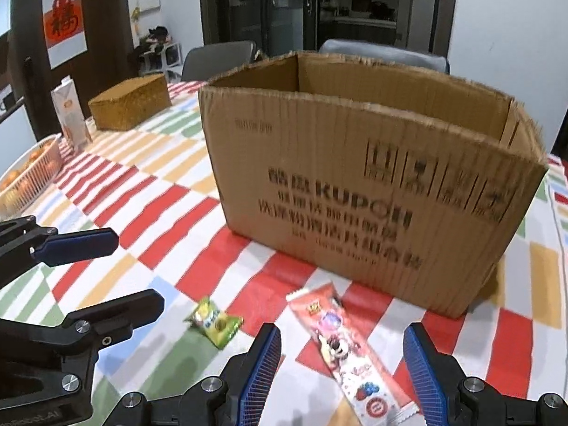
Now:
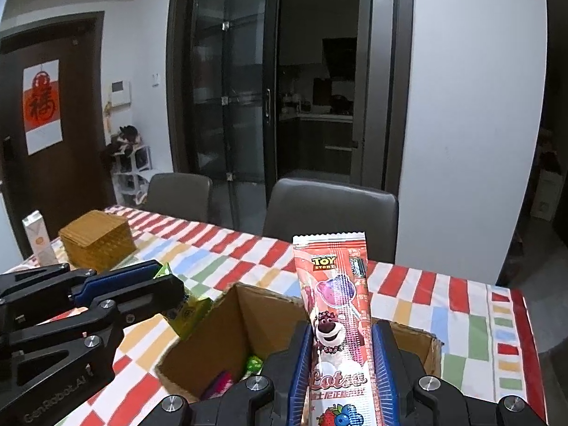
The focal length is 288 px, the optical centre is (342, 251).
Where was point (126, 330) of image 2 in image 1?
[155, 157]
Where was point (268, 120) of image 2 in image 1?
[309, 9]
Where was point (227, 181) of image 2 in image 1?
hidden
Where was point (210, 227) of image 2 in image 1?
hidden
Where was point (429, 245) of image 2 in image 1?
hidden
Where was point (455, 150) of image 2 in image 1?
[502, 49]
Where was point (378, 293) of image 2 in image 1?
hidden
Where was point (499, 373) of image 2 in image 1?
[558, 214]
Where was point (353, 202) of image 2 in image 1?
[402, 61]
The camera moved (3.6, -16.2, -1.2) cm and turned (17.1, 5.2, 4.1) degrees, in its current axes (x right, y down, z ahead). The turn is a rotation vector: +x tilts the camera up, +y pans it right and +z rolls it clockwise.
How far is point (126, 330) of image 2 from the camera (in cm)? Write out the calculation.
Match in image 1: (155, 157)
Lens distortion: too large to triangulate
Depth by eye ~ 40.4 cm
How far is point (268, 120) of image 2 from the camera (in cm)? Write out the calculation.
Match in image 1: (309, 9)
Lens distortion: too large to triangulate
Depth by eye ~ 144.5 cm
